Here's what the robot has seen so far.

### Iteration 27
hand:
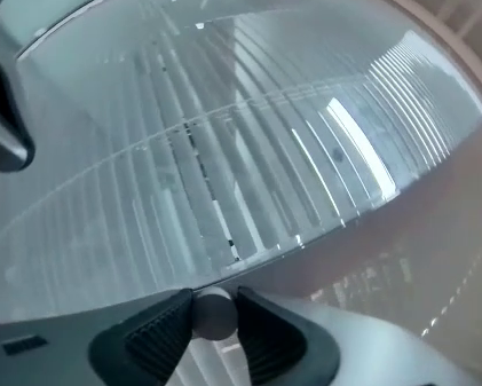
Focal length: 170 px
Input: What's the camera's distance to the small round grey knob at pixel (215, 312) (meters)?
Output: 0.097 m
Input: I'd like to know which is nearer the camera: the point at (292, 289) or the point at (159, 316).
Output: The point at (159, 316)
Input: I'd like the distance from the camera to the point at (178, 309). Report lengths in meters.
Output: 0.078 m

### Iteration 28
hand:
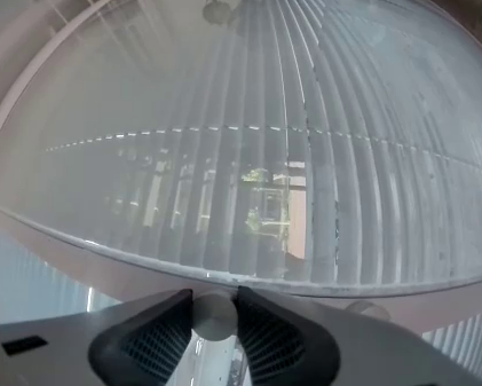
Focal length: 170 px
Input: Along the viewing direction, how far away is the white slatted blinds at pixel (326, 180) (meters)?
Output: 0.155 m
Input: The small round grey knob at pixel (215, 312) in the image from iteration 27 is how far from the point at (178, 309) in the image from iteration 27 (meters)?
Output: 0.029 m
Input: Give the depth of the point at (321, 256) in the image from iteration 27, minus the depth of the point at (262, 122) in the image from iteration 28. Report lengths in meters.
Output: -0.063 m
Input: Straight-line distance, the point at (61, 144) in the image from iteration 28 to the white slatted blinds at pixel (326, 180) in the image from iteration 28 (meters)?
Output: 0.423 m
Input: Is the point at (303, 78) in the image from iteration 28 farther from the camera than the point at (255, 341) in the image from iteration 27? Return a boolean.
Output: True
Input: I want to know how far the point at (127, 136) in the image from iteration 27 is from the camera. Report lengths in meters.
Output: 0.172 m
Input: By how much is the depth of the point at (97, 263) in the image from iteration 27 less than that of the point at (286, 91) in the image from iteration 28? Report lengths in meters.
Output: 0.069 m
